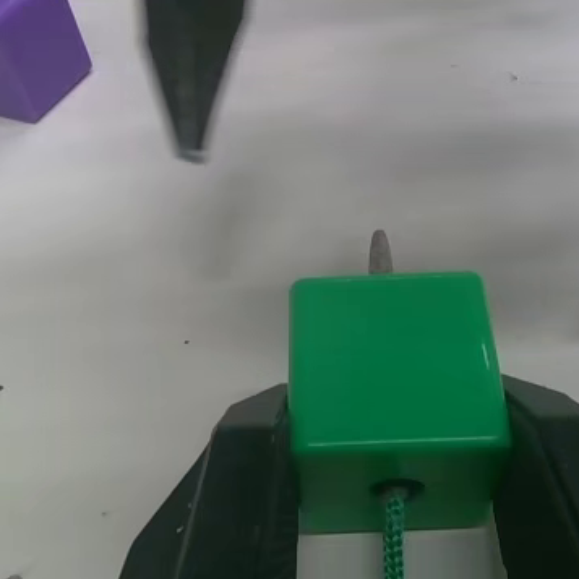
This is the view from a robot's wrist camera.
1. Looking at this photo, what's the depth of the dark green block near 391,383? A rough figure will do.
8 centimeters.
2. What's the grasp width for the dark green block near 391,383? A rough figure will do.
3 centimeters.
